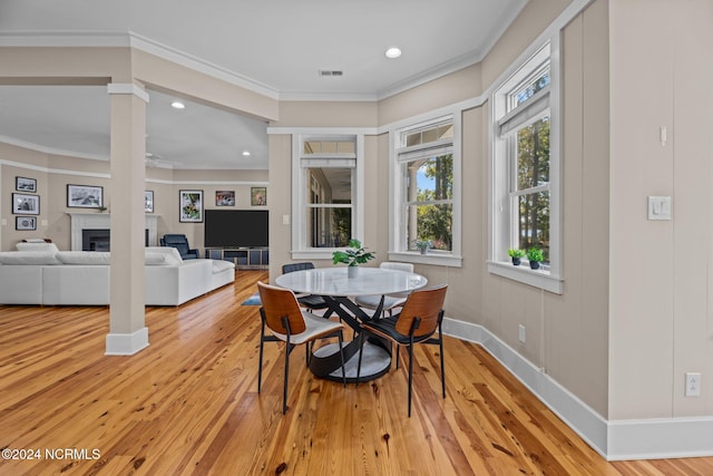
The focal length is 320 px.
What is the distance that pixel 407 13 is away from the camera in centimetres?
255

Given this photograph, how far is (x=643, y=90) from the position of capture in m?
1.56

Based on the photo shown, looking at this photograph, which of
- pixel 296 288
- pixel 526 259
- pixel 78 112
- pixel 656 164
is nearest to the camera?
pixel 656 164

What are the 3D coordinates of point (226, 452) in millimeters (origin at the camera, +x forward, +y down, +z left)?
(1593, 1070, 649)

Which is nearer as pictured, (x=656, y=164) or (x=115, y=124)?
(x=656, y=164)

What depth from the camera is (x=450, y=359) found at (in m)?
2.73

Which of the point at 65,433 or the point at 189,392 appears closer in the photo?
the point at 65,433

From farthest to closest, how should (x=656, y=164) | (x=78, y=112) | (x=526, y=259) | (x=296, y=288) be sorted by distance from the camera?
1. (x=78, y=112)
2. (x=526, y=259)
3. (x=296, y=288)
4. (x=656, y=164)

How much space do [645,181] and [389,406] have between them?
73.2 inches

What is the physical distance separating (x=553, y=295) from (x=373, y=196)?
2.39 m

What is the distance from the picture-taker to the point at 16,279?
4.46 m

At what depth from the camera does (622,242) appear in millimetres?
1572

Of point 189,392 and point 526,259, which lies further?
point 526,259

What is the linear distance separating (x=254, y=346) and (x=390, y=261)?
1.79 meters

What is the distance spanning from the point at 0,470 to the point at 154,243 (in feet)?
24.6

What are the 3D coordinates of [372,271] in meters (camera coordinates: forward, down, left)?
(2.91, 0.31, -0.15)

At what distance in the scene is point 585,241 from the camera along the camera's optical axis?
5.72 ft

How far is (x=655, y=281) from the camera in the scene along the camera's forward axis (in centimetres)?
157

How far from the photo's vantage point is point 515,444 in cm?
165

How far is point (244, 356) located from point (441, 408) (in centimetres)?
173

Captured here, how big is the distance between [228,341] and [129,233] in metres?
1.35

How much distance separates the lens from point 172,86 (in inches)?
122

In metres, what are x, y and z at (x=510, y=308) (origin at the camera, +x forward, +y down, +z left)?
(2.53, 0.56, -1.23)
